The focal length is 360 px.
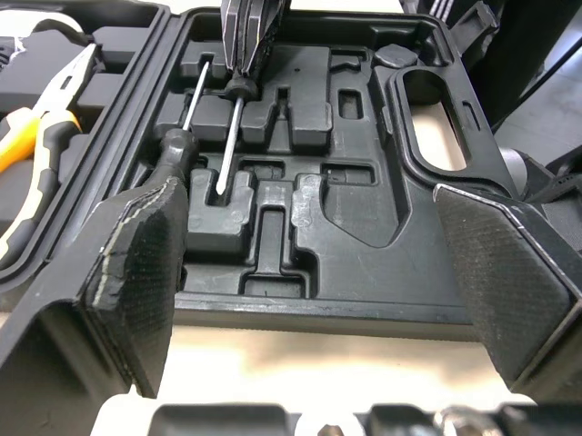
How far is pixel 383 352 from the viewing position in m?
0.14

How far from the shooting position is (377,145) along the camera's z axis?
0.20m

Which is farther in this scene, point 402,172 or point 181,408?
point 402,172

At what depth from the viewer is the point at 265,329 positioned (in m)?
0.14

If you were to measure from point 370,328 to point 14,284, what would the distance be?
0.13m

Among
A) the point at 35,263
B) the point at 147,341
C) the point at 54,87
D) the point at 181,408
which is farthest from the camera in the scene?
the point at 54,87

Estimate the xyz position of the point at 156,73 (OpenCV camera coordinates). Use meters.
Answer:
(-0.079, -0.084, 0.207)

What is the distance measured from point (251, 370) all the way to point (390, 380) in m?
0.05

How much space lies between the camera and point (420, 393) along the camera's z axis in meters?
0.13

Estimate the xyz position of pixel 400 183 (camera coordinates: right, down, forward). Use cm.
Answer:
(5.3, -1.6, 17.3)

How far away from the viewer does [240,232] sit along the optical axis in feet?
0.50

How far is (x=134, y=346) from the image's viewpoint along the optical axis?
0.06 meters

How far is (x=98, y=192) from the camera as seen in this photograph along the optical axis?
154 mm

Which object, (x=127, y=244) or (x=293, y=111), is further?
(x=293, y=111)

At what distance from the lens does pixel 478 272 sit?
0.08 metres

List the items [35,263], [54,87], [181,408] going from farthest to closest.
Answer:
[54,87] → [35,263] → [181,408]

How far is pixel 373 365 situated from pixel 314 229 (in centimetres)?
5.9

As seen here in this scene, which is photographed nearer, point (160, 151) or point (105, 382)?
point (105, 382)

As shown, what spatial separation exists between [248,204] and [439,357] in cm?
10.1

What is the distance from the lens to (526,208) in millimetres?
73

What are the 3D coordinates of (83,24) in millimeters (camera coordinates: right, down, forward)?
(-153, -142, 259)

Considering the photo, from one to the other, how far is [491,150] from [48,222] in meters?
0.20
